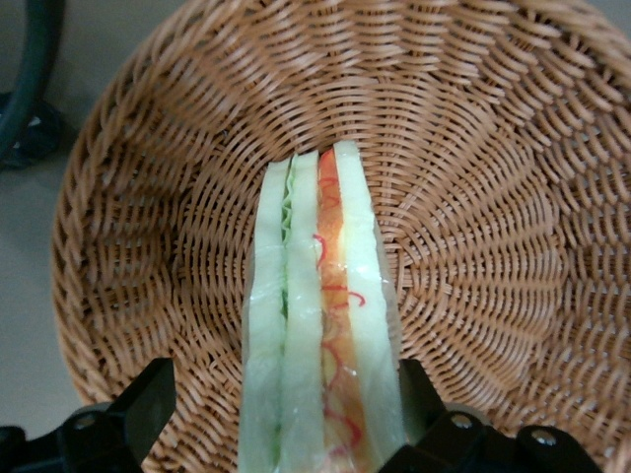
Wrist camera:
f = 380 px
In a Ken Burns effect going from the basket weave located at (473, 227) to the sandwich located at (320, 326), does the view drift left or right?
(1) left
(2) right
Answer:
1
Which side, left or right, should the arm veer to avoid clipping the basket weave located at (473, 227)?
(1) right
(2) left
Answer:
2
